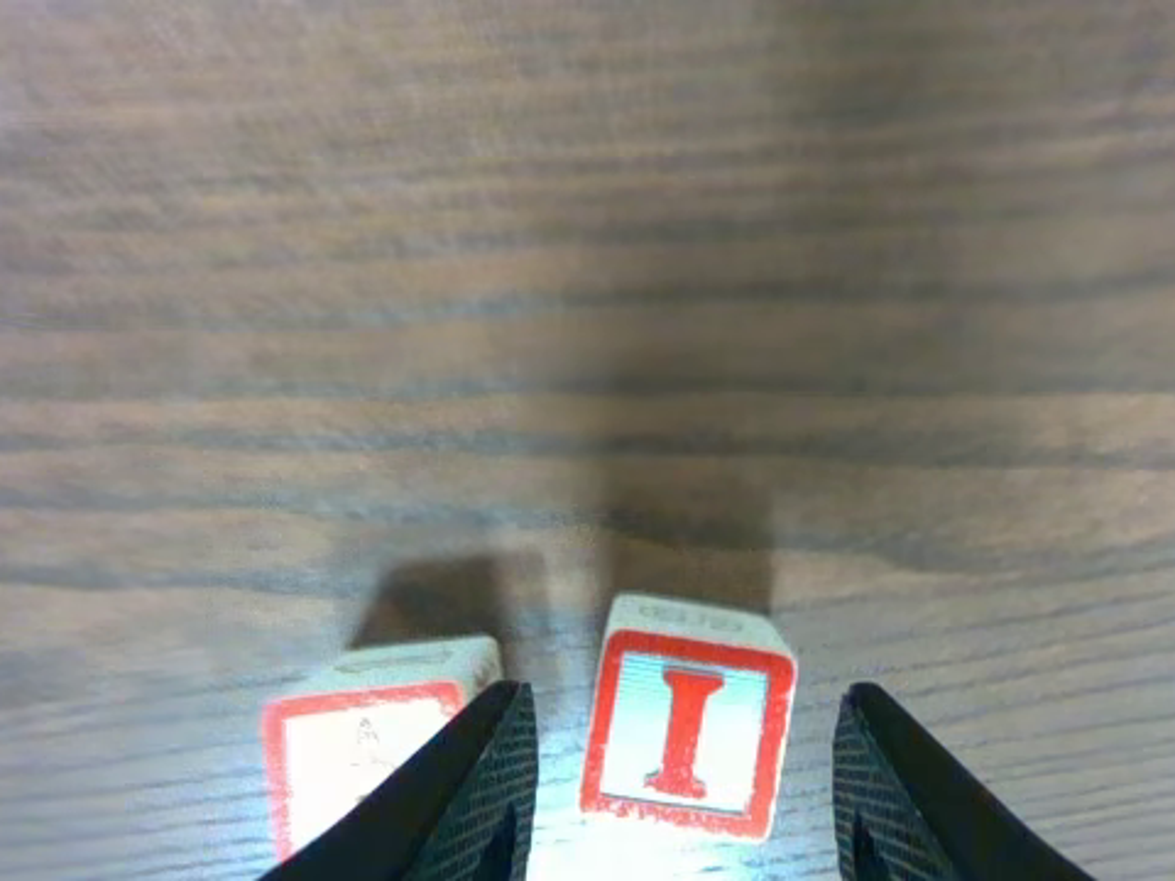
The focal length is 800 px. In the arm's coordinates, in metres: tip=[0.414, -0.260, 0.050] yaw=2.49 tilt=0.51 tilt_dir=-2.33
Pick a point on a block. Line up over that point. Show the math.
Block: at (698, 669)
Spot straight below the gripper: (663, 671)
Offset right in the image: about 0.005 m
Offset up in the image: about 0.000 m
Image right, in the arm's axes = (cos(yaw), sin(yaw)) = (cos(2.49), sin(2.49)) = (-0.795, 0.606)
Image up, in the arm's axes = (-sin(yaw), cos(yaw)) = (-0.606, -0.795)
Move = offset right * image right + offset up * image up = 0.005 * (-0.795, 0.606) + 0.000 * (-0.606, -0.795) = (-0.004, 0.003) m
Goal = tip + move = (0.414, -0.260) + (-0.004, 0.003) = (0.410, -0.257) m
Length of the move = sqrt((-0.004)^2 + 0.003^2) = 0.005 m
Lined up already (within 0.02 m)? 0.005 < 0.02, so yes
